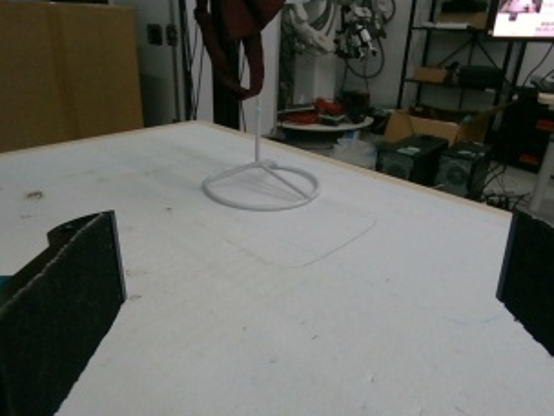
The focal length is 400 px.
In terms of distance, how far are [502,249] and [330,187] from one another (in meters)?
0.19

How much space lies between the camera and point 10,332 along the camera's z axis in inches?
2.12

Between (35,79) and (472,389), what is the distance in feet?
6.51

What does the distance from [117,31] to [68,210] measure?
177.5cm

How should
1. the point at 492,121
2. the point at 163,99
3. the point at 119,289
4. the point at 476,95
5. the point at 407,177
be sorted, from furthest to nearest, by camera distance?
the point at 476,95 > the point at 492,121 > the point at 163,99 > the point at 407,177 > the point at 119,289

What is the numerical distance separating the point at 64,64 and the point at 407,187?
178.9 cm

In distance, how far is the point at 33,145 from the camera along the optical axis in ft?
5.87

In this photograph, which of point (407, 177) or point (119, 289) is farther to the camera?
point (407, 177)

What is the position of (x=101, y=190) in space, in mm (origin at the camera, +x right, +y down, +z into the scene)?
(-201, -20, 448)

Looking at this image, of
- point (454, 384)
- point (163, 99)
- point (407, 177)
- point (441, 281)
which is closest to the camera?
point (454, 384)

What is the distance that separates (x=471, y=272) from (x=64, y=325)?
1.038ft

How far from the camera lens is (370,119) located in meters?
3.35

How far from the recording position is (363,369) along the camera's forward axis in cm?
22.6

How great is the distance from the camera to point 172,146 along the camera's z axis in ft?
2.00

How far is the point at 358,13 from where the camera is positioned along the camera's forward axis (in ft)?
10.01

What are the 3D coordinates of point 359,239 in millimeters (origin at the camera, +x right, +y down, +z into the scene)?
(75, 29, 361)

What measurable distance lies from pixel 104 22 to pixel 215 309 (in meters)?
1.94

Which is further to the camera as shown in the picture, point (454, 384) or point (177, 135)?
point (177, 135)

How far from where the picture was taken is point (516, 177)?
7.932 ft

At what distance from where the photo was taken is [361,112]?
11.122 feet

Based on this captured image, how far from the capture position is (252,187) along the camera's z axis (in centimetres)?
46.9

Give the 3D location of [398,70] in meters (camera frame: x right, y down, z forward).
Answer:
(1.031, -1.173, 3.395)

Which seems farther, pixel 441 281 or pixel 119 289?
pixel 441 281
